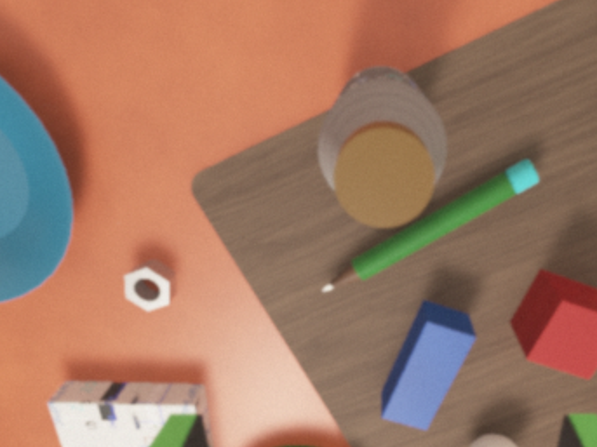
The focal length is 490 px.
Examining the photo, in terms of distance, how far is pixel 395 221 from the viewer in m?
0.150

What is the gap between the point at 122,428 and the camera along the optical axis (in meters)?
0.342

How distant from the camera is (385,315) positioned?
1.010 feet

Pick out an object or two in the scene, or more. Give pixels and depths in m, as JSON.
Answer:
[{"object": "cube", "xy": [566, 324], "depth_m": 0.247}, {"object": "bottle", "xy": [382, 152], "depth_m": 0.143}, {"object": "block", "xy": [427, 364], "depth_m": 0.285}, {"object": "nut", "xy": [143, 291], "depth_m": 0.321}, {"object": "marker", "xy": [439, 223], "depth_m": 0.268}]

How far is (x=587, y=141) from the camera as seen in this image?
0.831 ft

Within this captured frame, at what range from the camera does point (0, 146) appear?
0.997 ft
